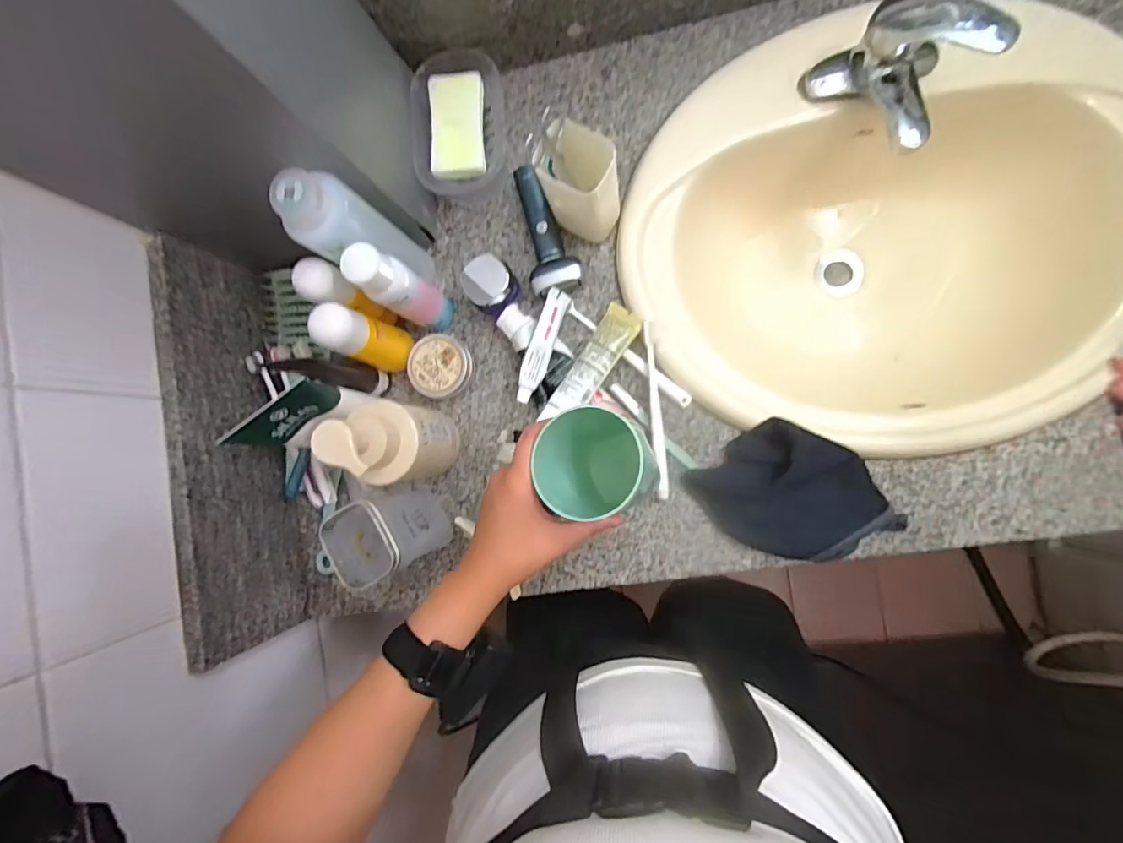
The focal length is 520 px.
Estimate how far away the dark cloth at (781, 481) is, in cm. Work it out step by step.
Endpoints: (744, 431), (838, 559)
True size ≈ 16.0 cm
Size in the image = √((838 − 744)² + (559 − 431)²) = 159 px
Distance = focal length × true size / size in the image = 520 × 16.0 / 159 = 52.3 cm
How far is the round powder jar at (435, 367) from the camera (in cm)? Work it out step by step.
Endpoints: (406, 367), (473, 367)
True size ≈ 7.5 cm
Size in the image = 473 − 406 = 67 px
Distance = focal length × true size / size in the image = 520 × 7.5 / 67 = 58.2 cm
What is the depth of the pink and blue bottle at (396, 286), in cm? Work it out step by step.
Endpoints: (341, 255), (453, 319)
True size ≈ 13.1 cm
Size in the image = √((453 − 341)² + (319 − 255)²) = 129 px
Distance = focal length × true size / size in the image = 520 × 13.1 / 129 = 52.8 cm
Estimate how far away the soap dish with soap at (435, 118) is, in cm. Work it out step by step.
Endpoints: (455, 50), (460, 199)
True size ≈ 16.6 cm
Size in the image = √((460 − 455)² + (199 − 50)²) = 149 px
Distance = focal length × true size / size in the image = 520 × 16.6 / 149 = 57.9 cm
